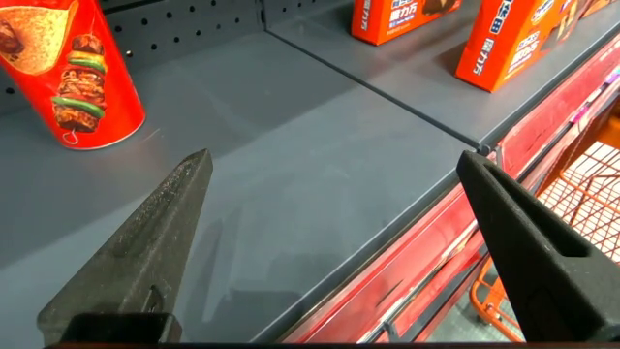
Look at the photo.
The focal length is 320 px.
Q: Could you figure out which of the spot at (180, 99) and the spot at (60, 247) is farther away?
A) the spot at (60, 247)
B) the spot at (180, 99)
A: B
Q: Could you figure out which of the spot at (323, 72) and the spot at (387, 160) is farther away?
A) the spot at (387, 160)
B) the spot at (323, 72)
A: B
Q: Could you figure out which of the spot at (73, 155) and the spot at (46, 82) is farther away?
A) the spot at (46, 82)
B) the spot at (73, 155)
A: B
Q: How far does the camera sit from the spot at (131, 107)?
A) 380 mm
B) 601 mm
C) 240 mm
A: C
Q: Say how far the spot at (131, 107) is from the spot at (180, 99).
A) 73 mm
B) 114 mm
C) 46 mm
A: C
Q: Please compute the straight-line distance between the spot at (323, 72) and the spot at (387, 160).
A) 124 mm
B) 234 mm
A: A
